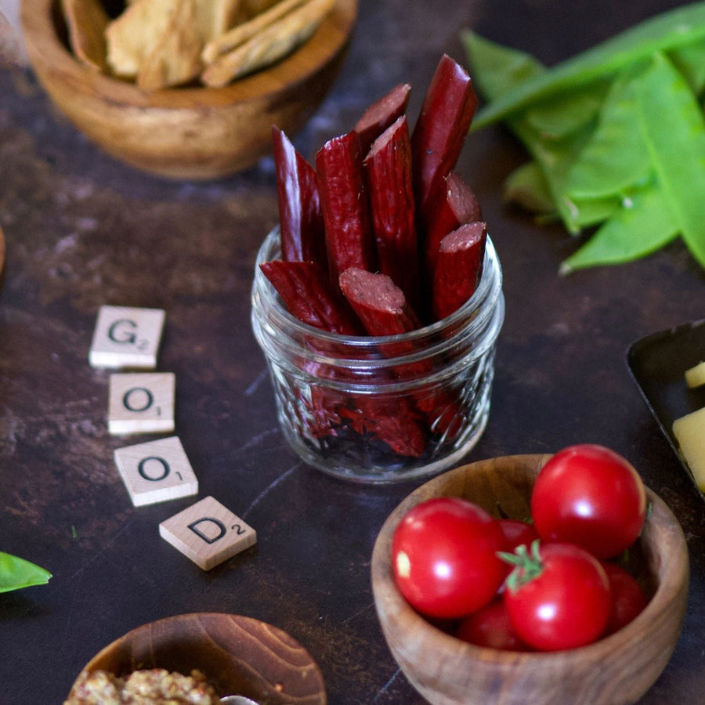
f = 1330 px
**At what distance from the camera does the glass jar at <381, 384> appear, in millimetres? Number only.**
370

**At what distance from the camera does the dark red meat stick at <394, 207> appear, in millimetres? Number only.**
374

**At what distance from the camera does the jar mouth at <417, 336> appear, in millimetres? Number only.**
361

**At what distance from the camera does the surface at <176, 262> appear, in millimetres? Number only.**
480

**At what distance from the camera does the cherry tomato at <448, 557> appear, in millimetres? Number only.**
311

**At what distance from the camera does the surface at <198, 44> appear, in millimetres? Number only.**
467

